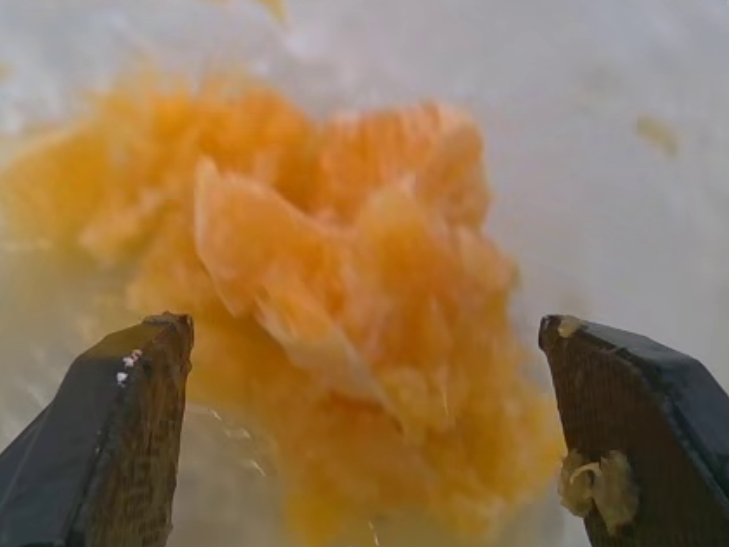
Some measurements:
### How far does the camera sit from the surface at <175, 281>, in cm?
11.8

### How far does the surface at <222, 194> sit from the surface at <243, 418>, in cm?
3.9

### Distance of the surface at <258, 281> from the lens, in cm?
10.5

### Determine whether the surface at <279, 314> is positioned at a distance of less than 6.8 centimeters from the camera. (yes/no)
No

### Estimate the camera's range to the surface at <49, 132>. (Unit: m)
0.124

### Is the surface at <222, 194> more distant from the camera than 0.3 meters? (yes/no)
No

